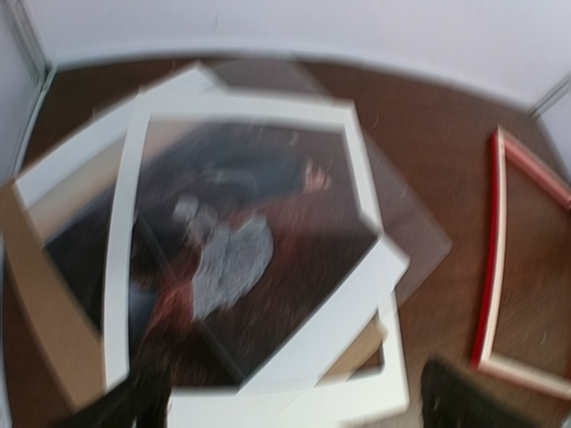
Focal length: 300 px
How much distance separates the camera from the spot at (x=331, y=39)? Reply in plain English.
The camera is separated from the spot at (x=331, y=39) by 44.2 centimeters.

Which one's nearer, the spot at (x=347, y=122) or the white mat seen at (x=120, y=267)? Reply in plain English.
Depth-wise, of the spot at (x=347, y=122) and the white mat seen at (x=120, y=267), the nearer is the white mat seen at (x=120, y=267).

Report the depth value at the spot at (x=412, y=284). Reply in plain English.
In camera coordinates, the spot at (x=412, y=284) has a depth of 32.7 centimeters.

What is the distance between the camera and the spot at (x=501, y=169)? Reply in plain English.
The spot at (x=501, y=169) sits 44.4 centimeters from the camera.

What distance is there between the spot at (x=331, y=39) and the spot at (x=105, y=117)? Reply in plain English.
In the real scene, the spot at (x=331, y=39) and the spot at (x=105, y=117) are separated by 37.3 centimeters, point to point.

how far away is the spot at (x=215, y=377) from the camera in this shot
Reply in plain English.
The distance from the camera to the spot at (x=215, y=377) is 24.4 centimeters.

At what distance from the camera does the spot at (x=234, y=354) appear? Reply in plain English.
Relative to the camera, the spot at (x=234, y=354) sits at a depth of 25.7 centimeters.

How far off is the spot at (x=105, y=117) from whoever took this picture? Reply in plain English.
Relative to the camera, the spot at (x=105, y=117) sits at a depth of 31.4 centimeters.

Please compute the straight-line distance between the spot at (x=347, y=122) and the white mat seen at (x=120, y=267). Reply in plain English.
The distance separating the spot at (x=347, y=122) and the white mat seen at (x=120, y=267) is roughly 33.6 centimeters.

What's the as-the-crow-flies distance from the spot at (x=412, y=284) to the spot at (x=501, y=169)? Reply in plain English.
A straight line from the spot at (x=412, y=284) to the spot at (x=501, y=169) would be 31.0 centimeters long.

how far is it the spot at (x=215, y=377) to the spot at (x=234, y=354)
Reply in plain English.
Measured in 3D, the distance from the spot at (x=215, y=377) to the spot at (x=234, y=354) is 2.9 centimeters.

